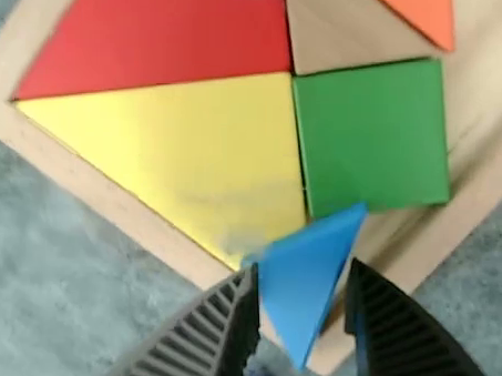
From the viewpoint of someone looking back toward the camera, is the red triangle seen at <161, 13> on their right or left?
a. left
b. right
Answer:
b
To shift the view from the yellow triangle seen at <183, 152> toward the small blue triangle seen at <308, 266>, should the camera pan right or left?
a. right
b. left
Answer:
a
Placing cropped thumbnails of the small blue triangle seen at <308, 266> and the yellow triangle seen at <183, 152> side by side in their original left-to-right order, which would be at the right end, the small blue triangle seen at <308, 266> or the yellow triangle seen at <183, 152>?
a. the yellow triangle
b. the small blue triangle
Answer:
b
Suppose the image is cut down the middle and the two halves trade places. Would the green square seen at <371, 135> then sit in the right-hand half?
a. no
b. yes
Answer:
a
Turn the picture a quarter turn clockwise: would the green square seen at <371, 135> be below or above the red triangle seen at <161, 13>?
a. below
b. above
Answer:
a
